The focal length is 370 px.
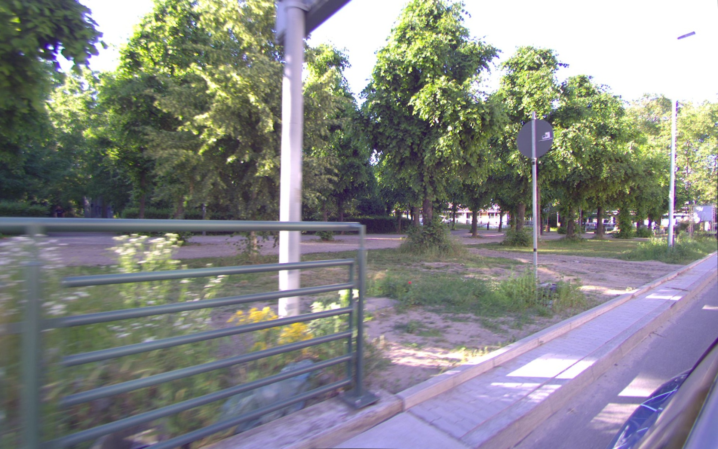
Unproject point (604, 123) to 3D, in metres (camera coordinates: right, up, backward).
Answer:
(14.76, 5.51, -21.94)

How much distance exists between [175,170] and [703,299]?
11.6 metres

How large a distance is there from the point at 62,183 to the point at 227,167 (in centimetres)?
4609

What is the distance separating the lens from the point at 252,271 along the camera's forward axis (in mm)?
8322

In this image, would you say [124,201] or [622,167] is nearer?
[622,167]

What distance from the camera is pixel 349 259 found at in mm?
10668

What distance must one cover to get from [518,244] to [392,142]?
365 inches

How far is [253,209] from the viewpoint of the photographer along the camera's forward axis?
30.0 ft

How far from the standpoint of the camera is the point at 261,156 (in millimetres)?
8585

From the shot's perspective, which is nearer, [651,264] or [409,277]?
[409,277]

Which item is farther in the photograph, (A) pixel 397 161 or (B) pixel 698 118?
(B) pixel 698 118

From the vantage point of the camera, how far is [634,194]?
2650cm

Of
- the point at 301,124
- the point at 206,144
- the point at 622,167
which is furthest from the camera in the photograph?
the point at 622,167

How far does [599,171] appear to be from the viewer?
826 inches

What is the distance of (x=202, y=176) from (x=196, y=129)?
1.08 meters

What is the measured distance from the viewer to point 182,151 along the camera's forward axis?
7782 millimetres

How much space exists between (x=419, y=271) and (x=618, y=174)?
18261 mm

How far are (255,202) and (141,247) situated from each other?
7006 millimetres

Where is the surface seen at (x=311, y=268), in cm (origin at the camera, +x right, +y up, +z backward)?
(-99, -107, -855)

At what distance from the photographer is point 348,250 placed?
1403 cm

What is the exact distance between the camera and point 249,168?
8894 mm

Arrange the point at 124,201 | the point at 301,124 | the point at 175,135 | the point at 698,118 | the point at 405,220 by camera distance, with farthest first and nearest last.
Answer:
the point at 698,118
the point at 405,220
the point at 124,201
the point at 175,135
the point at 301,124

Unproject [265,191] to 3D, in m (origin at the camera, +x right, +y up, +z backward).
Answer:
(-2.17, 0.67, -9.10)
